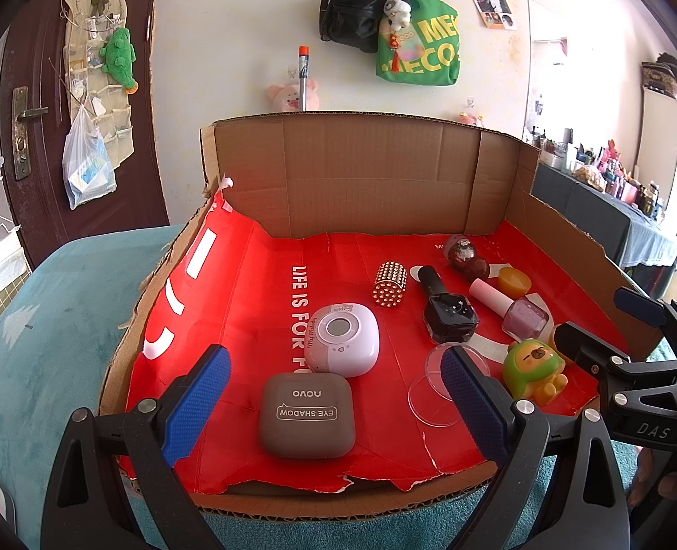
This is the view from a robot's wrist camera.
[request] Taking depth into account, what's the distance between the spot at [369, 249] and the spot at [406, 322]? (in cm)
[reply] Approximately 10.3 cm.
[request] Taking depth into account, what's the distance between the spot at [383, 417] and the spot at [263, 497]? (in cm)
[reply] Approximately 7.9 cm.
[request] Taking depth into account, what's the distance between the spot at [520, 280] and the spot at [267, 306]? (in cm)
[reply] Approximately 23.4 cm.
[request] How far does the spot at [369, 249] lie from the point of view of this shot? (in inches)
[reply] I'd estimate 11.0 in.
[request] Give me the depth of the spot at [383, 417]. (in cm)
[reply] It's roughly 13.8 cm from the lens.
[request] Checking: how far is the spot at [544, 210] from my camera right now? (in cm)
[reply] Somewhere near 24.0 cm.
